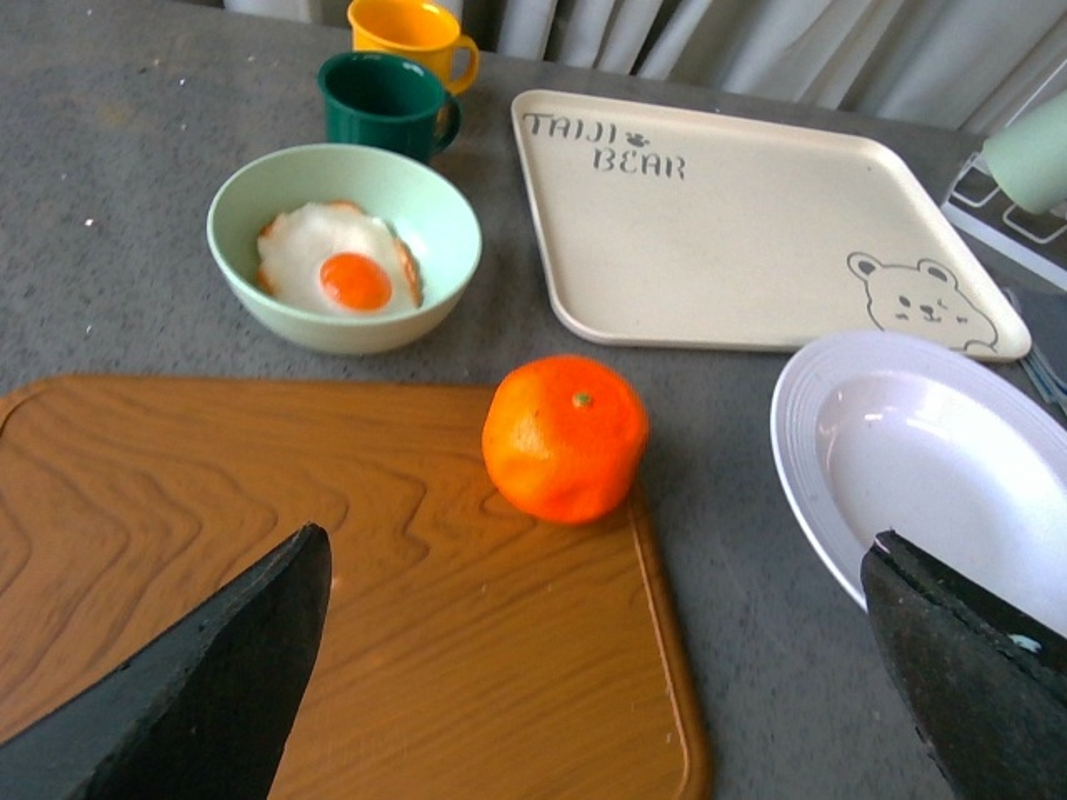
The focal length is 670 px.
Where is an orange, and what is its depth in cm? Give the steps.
Pixel: (564, 434)
Endpoints: (537, 517), (590, 359)
Size in the image = sqrt((590 - 537)^2 + (517 - 359)^2) = 167 px
Real size ≈ 7.2 cm
Distance from the camera = focal length * real size / size in the image = 670 * 7.2 / 167 = 28.9 cm
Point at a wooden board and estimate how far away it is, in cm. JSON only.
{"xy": [502, 659], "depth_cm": 26.5}
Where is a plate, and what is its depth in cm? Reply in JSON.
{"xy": [694, 229], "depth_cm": 47.9}
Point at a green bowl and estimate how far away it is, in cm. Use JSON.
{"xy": [397, 190], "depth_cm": 37.4}
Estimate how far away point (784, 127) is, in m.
0.58
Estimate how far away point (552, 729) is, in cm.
25.4
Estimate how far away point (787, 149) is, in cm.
58.1
